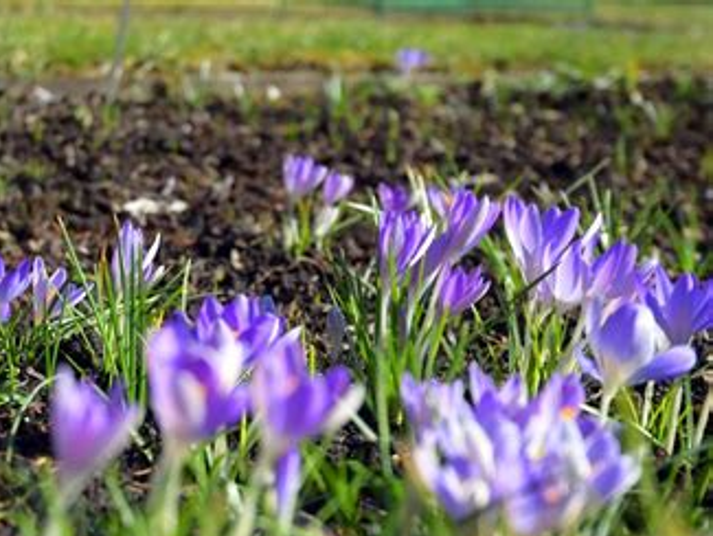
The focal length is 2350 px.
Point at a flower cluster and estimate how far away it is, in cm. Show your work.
Pixel: (514, 451)
Edges: (411, 422), (635, 482)
Size in pixels = sqrt((635 - 411)^2 + (482 - 422)^2) = 232 px
Real size ≈ 9.6 cm
Depth = focal length * real size / size in pixels = 2350 * 9.6 / 232 = 97.2 cm
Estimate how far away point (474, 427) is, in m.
0.986
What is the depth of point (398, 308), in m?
1.263
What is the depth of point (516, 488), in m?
0.945
